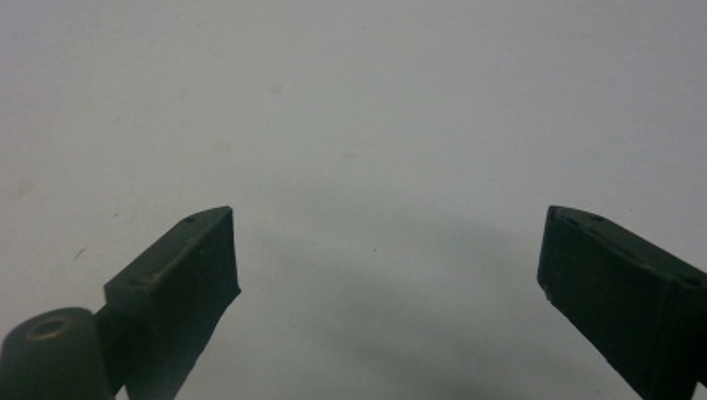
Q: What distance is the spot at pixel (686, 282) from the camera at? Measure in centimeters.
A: I'd estimate 6.3 centimeters.
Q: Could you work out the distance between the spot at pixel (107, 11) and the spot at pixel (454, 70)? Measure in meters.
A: Around 0.229 meters, point to point.
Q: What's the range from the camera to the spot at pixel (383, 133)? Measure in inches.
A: Roughly 6.9 inches.
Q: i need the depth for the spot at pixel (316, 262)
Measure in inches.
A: Estimated at 5.6 inches.
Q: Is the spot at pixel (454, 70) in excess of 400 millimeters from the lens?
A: No
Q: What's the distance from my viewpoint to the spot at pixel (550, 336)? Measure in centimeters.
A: Its depth is about 12.3 centimeters.
